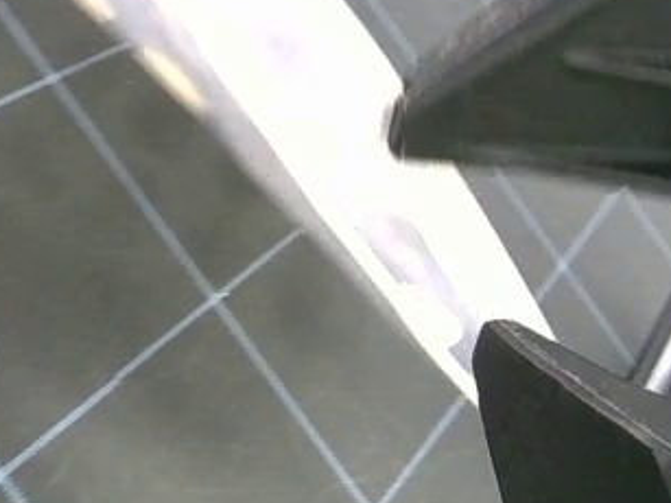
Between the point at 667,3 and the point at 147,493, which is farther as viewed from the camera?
the point at 147,493

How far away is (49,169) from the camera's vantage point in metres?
0.315

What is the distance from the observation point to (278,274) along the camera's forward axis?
36.6 cm

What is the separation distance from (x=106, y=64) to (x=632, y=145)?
236 millimetres

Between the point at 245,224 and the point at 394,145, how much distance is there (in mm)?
197

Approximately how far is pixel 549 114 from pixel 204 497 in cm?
19.7

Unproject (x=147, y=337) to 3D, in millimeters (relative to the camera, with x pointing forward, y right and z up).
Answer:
(316, -70, -32)

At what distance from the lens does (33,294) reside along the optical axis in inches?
11.55

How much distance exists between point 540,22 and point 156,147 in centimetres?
21.8

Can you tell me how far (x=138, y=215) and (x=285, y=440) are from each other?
10.5 cm

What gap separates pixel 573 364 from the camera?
12.0 cm

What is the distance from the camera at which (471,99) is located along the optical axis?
168mm

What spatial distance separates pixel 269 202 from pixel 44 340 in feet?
0.409

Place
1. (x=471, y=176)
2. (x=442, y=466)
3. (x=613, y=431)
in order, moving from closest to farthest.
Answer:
1. (x=613, y=431)
2. (x=442, y=466)
3. (x=471, y=176)

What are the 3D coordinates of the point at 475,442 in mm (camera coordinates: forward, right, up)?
(402, 63, -87)

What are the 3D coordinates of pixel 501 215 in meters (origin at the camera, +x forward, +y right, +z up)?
(0.478, 0.089, 0.020)

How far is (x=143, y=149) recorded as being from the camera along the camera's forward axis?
345 millimetres

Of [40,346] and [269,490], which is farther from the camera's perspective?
[269,490]

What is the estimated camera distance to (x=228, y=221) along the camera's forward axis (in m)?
0.359

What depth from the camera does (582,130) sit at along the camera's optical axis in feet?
0.578

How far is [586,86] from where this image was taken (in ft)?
0.559

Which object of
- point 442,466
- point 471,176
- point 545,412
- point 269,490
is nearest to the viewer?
point 545,412

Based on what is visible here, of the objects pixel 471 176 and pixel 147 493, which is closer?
pixel 147 493
